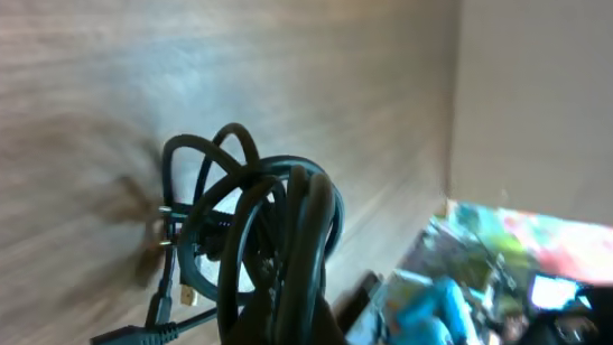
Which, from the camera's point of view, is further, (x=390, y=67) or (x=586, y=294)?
(x=390, y=67)

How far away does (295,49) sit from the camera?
30.4 cm

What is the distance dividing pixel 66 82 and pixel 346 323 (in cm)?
40.2

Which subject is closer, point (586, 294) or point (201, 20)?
point (586, 294)

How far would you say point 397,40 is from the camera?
1.535 feet

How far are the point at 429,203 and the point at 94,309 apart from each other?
2.098 feet

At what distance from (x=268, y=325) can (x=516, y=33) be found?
74.9cm

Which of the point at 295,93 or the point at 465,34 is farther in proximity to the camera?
the point at 465,34

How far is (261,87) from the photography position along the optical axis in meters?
0.279

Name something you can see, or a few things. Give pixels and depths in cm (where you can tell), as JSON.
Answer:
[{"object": "plug", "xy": [117, 344], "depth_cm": 17.1}, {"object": "cables", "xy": [254, 227]}]

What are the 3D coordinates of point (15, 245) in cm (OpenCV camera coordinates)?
(-13.5, 3.4, 16.1)

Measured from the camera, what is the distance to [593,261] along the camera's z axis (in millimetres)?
2109

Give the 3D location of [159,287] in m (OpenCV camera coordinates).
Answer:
(-0.089, 0.070, 0.217)

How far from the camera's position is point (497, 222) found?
2323mm

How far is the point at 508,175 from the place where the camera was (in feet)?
2.469

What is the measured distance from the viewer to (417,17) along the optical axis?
510 mm

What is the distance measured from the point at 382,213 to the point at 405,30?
9.95 inches

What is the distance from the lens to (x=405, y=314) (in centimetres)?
171.2
